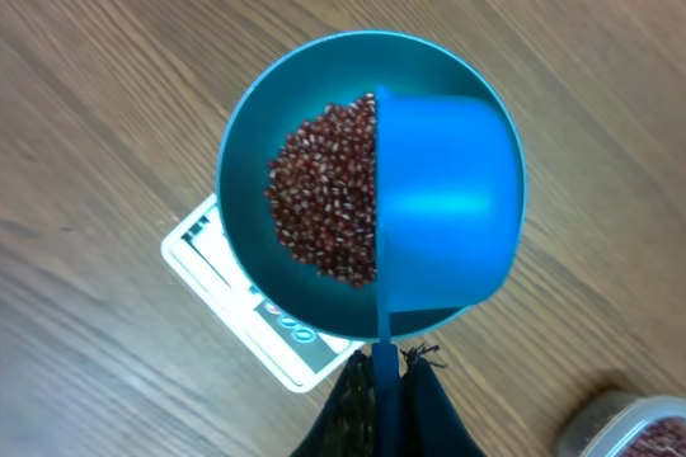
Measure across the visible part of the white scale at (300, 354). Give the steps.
Real size: about 15.4 cm
Edge pixels: (181, 221), (331, 371)
Size in pixels = sqrt((331 - 181)^2 + (371 - 221)^2) = 212 px
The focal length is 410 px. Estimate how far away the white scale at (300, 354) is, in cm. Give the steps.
Depth = focal length * real size / size in pixels = 410 * 15.4 / 212 = 29.8 cm
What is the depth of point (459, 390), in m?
0.33
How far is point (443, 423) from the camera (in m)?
0.06
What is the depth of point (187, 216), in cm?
31.1
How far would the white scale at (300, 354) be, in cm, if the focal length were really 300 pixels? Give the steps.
Depth = focal length * real size / size in pixels = 300 * 15.4 / 212 = 21.8 cm
